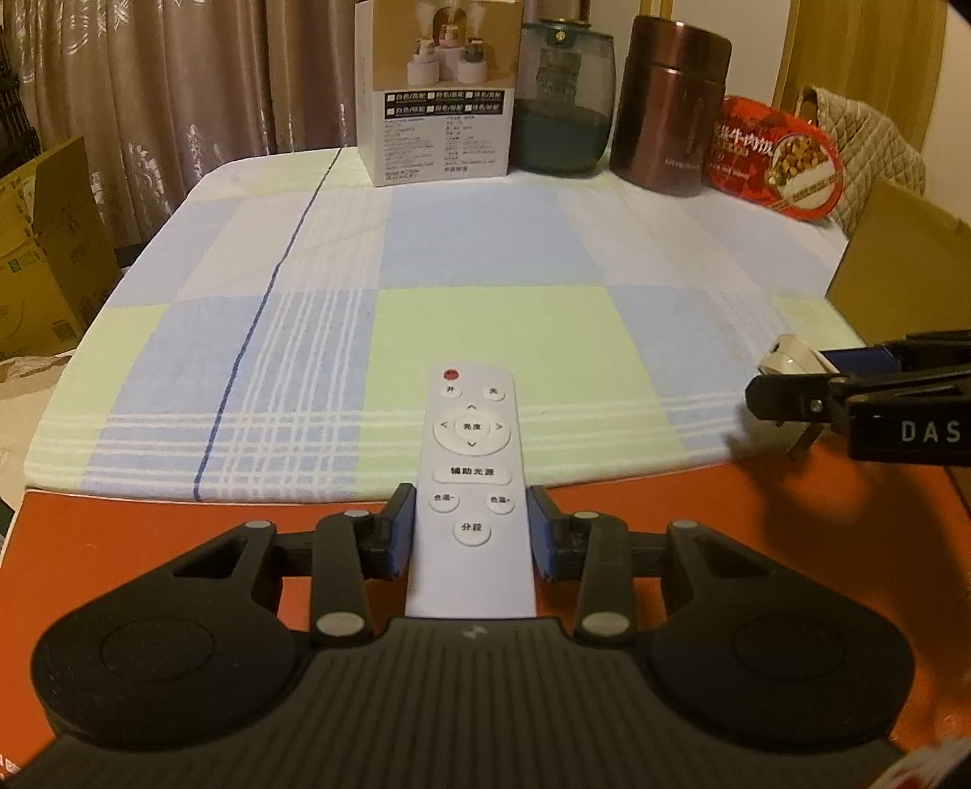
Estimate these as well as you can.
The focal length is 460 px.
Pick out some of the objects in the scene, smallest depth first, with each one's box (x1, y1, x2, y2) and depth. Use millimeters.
1. cardboard box: [355, 0, 523, 186], 323 mm
2. dark red metal thermos: [610, 16, 732, 196], 353 mm
3. green transparent container: [510, 20, 615, 175], 369 mm
4. red food package: [706, 97, 844, 220], 416 mm

